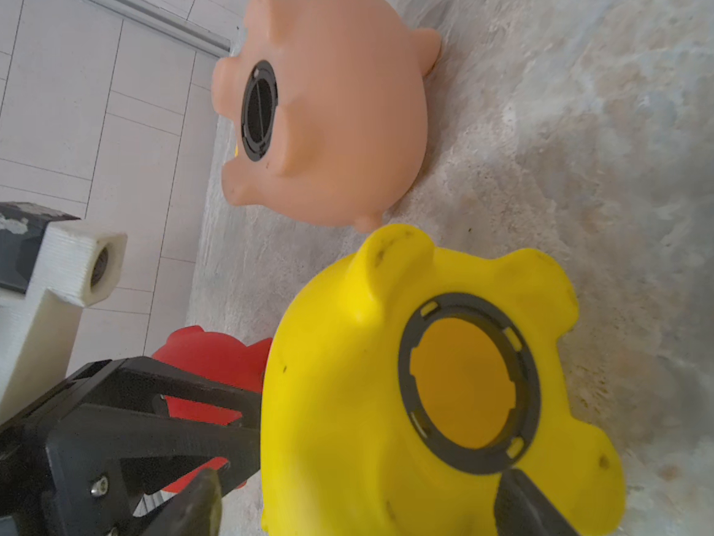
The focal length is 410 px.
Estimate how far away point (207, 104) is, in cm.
81.5
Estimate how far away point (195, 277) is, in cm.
68.2
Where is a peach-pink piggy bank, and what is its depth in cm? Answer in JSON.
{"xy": [321, 89], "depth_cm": 17.9}
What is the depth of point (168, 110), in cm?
78.1
